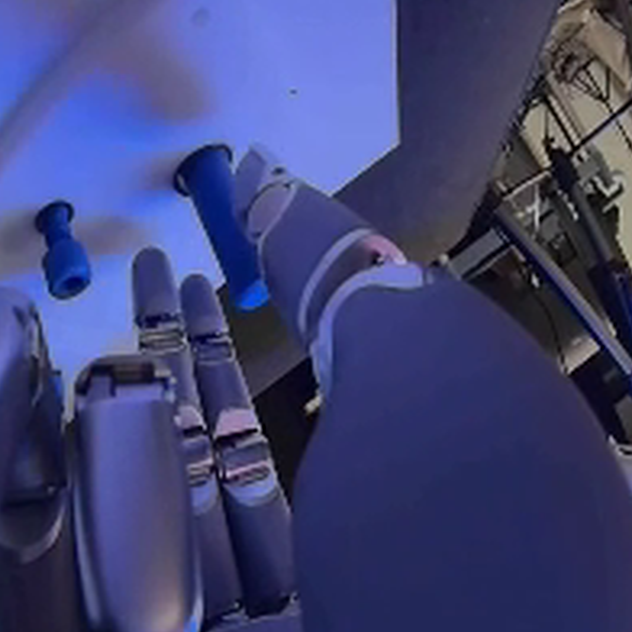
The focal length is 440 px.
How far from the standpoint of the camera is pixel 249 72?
0.419 ft

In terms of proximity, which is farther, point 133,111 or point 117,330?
point 117,330

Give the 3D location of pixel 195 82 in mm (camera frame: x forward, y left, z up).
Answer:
(116, 34, 54)

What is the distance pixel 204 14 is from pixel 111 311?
0.121 meters

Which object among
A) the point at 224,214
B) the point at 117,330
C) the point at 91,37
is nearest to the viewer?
the point at 91,37

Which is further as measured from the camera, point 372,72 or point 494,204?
point 494,204

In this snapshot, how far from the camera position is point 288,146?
0.575 feet

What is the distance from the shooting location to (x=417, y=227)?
42.6 centimetres

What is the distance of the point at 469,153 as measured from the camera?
33.3 centimetres

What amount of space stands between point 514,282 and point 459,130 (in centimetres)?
139.9

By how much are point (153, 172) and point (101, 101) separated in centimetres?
3.4

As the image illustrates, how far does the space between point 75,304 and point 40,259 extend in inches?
1.47

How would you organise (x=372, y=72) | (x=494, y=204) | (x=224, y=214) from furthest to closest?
(x=494, y=204) → (x=372, y=72) → (x=224, y=214)

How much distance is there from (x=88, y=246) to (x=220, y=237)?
1.93 inches

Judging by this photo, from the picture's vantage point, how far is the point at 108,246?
14.5cm

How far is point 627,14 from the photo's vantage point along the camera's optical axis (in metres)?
0.506

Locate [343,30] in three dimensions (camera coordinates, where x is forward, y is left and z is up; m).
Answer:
(0.138, -0.009, 0.079)

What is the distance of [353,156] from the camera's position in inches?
8.69

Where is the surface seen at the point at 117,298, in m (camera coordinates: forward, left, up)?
(0.179, 0.086, 0.007)

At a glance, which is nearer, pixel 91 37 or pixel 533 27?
pixel 91 37

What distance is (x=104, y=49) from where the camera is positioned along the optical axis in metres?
0.089

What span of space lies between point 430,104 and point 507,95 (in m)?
0.093

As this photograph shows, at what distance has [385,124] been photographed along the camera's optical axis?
0.213 metres
